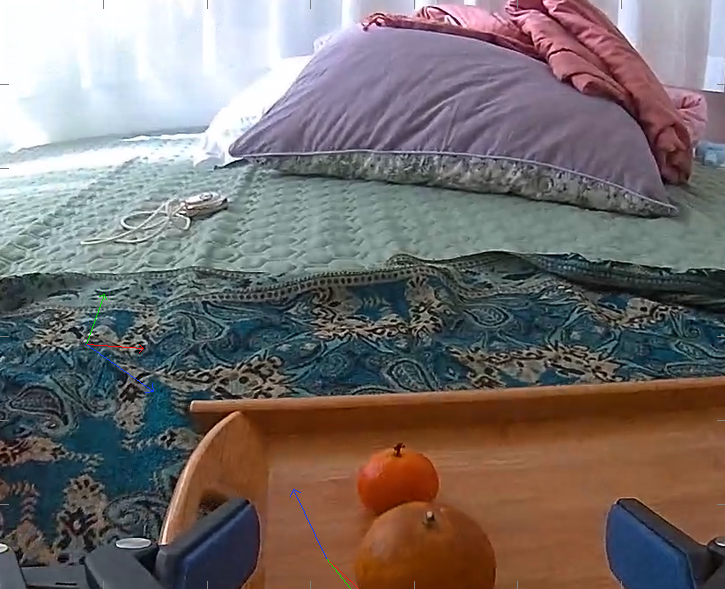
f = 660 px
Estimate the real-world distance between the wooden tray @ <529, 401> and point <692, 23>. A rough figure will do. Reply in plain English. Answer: 66 inches
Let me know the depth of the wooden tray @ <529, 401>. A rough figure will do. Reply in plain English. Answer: 14 inches or so.
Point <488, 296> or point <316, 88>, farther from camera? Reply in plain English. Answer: point <316, 88>
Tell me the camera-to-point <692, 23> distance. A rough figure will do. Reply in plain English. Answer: I'd say 61 inches.
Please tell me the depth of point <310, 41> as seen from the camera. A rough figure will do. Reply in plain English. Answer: Roughly 61 inches from the viewpoint.
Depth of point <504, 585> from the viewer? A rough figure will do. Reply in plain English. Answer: I'd say 10 inches.
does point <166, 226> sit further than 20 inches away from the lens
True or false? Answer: true
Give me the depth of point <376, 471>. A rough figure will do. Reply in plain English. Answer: It's roughly 11 inches from the lens.
